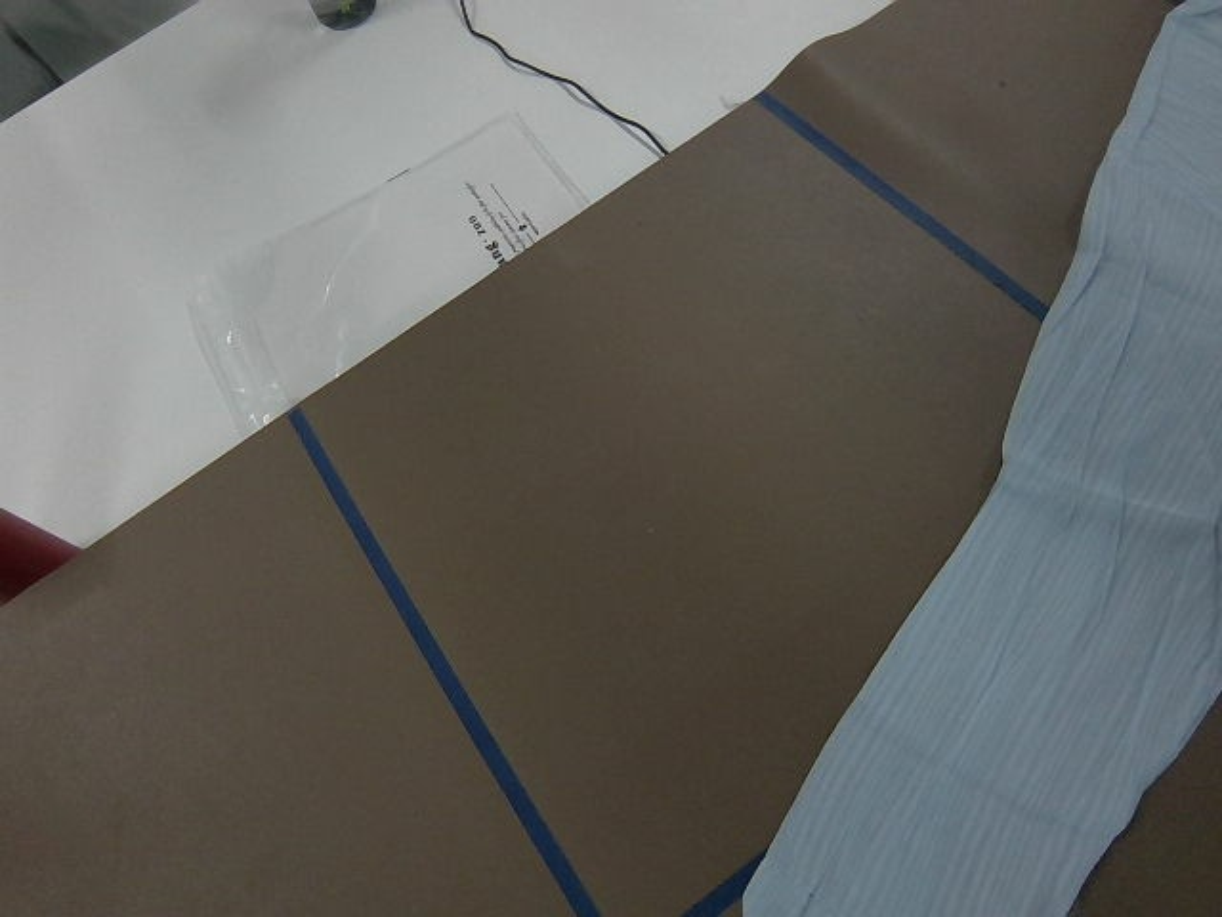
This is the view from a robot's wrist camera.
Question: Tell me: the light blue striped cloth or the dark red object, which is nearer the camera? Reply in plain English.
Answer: It looks like the light blue striped cloth is nearer.

